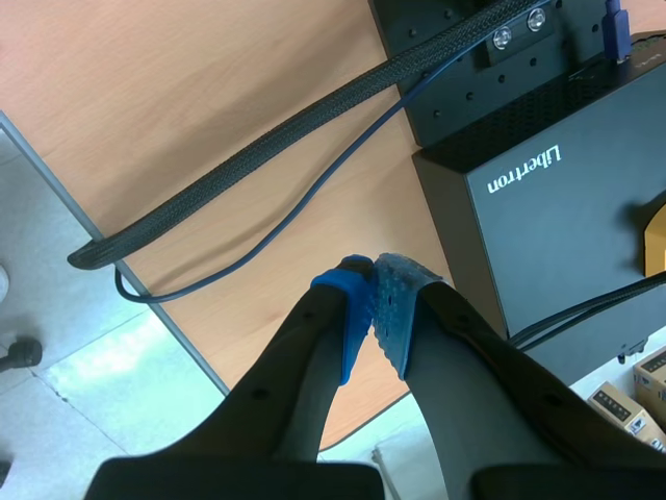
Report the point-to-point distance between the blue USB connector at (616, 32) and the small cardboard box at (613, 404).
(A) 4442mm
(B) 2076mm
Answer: B
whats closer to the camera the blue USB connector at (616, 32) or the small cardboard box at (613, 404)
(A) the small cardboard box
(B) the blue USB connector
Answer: B
